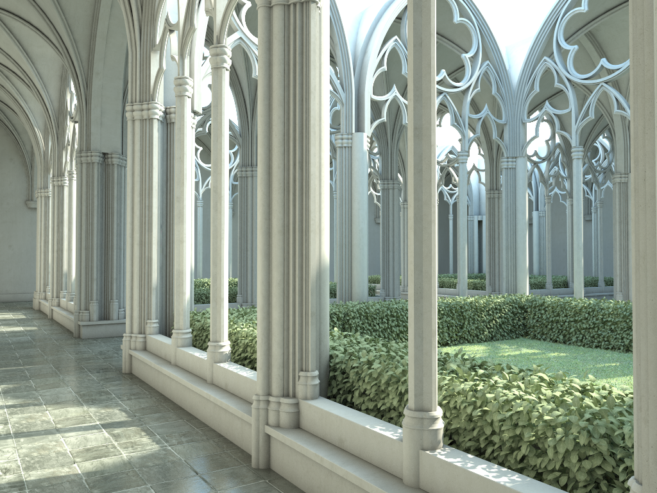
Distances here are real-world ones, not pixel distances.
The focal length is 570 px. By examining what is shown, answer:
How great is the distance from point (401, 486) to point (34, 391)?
5785mm

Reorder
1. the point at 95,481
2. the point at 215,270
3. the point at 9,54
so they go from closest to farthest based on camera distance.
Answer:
the point at 95,481 → the point at 215,270 → the point at 9,54

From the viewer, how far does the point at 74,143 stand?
14889mm

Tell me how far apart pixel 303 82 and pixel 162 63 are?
4373 mm

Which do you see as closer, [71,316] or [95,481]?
[95,481]

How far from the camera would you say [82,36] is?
39.6 ft

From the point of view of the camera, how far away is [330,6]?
10.5 meters

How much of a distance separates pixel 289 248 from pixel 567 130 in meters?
20.0

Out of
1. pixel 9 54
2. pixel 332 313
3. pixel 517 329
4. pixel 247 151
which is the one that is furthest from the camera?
pixel 9 54

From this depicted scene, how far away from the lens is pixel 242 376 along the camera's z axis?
5519 millimetres

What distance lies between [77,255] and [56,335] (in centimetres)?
190

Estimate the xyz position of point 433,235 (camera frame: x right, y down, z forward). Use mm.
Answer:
(631, -68, 3421)

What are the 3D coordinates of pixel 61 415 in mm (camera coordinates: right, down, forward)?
(-2911, 1846, 6213)

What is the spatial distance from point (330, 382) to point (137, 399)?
310 cm

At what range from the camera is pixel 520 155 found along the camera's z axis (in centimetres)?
1308

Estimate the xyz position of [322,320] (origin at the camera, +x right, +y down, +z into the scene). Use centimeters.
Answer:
(-5, 63, 489)

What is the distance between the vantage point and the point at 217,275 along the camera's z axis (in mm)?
6234

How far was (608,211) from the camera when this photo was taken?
2948 centimetres

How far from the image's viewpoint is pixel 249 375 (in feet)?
18.1

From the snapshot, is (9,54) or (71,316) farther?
(9,54)

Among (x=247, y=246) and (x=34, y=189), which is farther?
(x=34, y=189)

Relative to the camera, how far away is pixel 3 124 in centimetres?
2277

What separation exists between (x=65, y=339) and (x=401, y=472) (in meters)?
10.6
